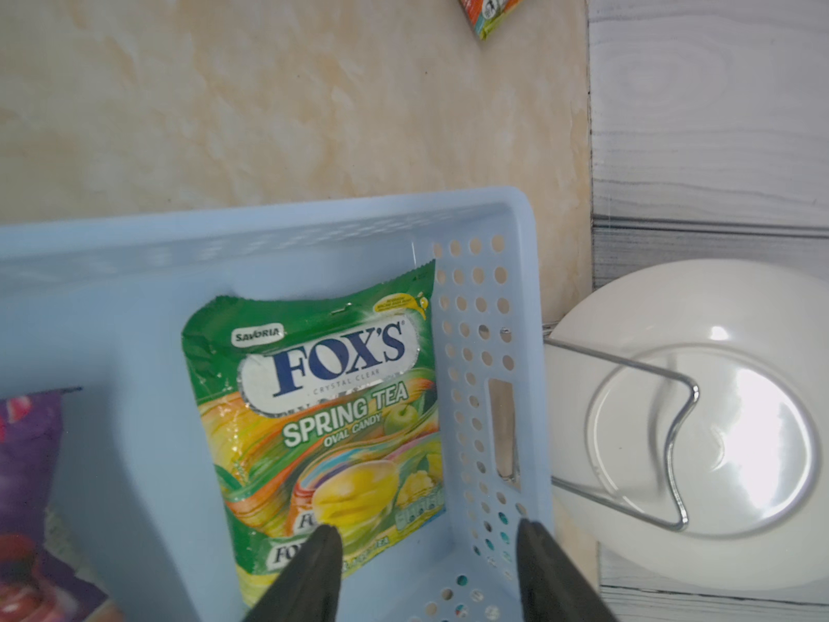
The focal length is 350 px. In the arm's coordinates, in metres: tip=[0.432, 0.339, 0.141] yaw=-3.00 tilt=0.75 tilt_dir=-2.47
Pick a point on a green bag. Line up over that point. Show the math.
Green bag: at (316, 419)
Where the gripper would land: (312, 425)
Offset right in the picture ≈ 0.002 m
Offset up in the picture ≈ 0.002 m
Picture right, in the arm's axes = (cos(yaw), sin(yaw)) = (cos(-3.00), sin(-3.00)) = (-0.990, -0.141)
Picture up, in the arm's axes = (-sin(yaw), cos(yaw)) = (0.141, -0.990)
Move = offset right × picture right + offset up × picture up = 0.002 × (-0.990, -0.141) + 0.002 × (0.141, -0.990) = (-0.002, -0.002) m
Goal = tip + move = (0.432, 0.339) + (-0.002, -0.002) = (0.430, 0.337) m
Length of the move = √((-0.002)² + (-0.002)²) = 0.003 m
Lined up before the move (within 0.02 m)? 0.003 < 0.02, so yes
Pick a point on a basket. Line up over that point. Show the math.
Basket: at (209, 226)
Where the gripper would land: (312, 425)
Offset right in the picture ≈ -0.044 m
Offset up in the picture ≈ 0.075 m
Picture right, in the arm's axes = (cos(yaw), sin(yaw)) = (cos(-3.00), sin(-3.00)) = (-0.990, -0.141)
Picture up, in the arm's axes = (-sin(yaw), cos(yaw)) = (0.141, -0.990)
Move = offset right × picture right + offset up × picture up = -0.044 × (-0.990, -0.141) + 0.075 × (0.141, -0.990) = (0.054, -0.068) m
Goal = tip + move = (0.432, 0.339) + (0.054, -0.068) = (0.486, 0.271) m
Length of the move = √(0.054² + (-0.068)²) = 0.087 m
Lined up before the move (within 0.02 m)? 0.087 ≥ 0.02, so no
